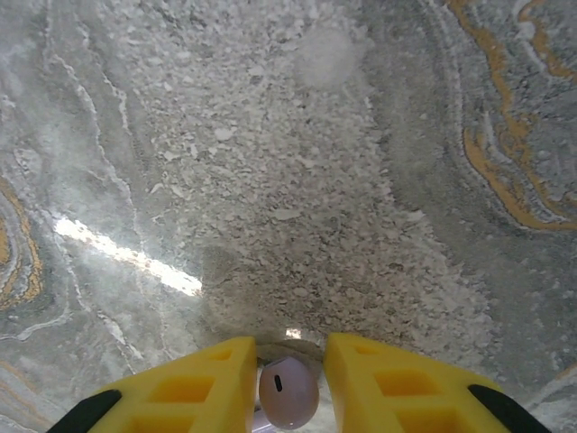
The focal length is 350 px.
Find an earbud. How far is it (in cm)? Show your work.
Position in the image: (287, 387)
Opposite edges: (260, 405), (316, 382)
Span in the image = sqrt((316 - 260)^2 + (405 - 382)^2) = 61 px
True span: about 1.6 cm
Distance from the camera = focal length * true span / span in the image = 350 * 1.6 / 61 = 9.2 cm
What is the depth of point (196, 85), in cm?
7.6
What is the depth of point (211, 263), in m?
0.088
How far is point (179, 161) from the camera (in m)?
0.081
